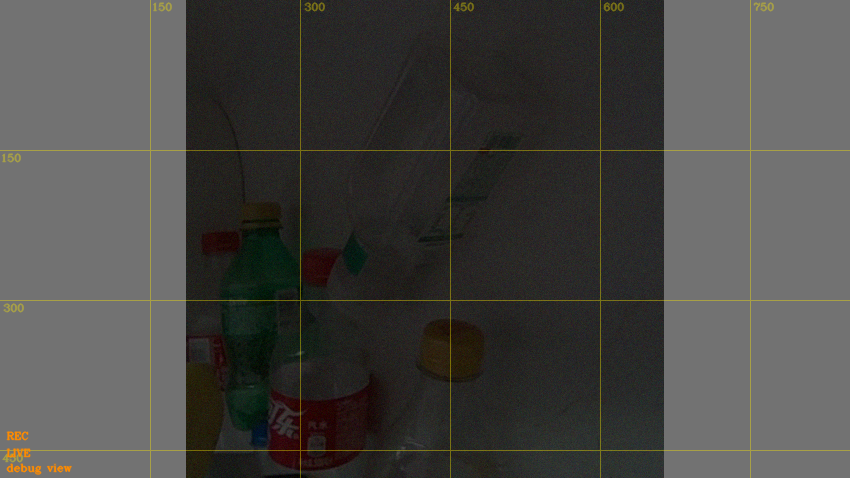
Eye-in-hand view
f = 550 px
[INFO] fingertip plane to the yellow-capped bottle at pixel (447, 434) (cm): 10.9
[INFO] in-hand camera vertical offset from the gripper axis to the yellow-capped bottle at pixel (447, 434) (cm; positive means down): 14.2
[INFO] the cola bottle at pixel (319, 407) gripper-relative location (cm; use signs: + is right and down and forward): -10.1, 18.6, 16.4
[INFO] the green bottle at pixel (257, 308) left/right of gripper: left
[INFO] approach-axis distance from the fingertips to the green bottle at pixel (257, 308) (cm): 23.5
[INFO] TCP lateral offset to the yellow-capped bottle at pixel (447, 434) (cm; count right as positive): -2.0
